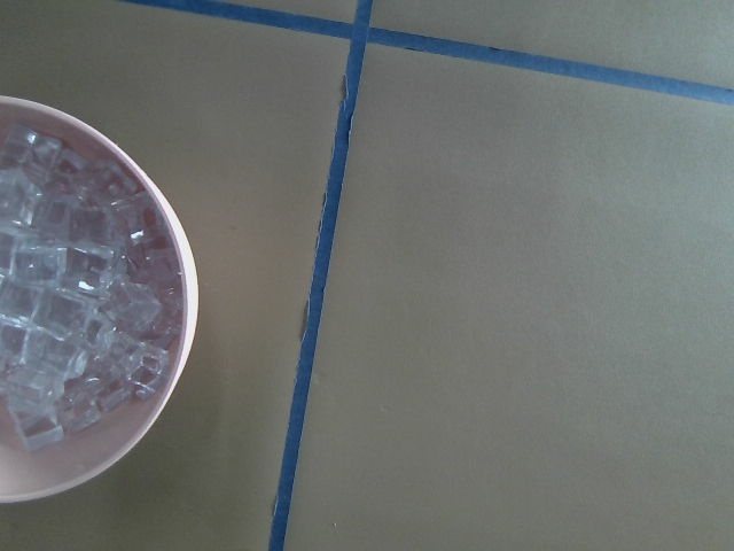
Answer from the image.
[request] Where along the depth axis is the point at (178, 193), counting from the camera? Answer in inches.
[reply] Roughly 14 inches.
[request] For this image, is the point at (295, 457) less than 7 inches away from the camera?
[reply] No.
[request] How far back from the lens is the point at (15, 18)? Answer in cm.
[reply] 35 centimetres, roughly.
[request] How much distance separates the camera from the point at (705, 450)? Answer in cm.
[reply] 36 centimetres, roughly.
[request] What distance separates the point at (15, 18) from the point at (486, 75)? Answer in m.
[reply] approx 0.31 metres
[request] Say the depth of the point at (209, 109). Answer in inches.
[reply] I'd say 14 inches.
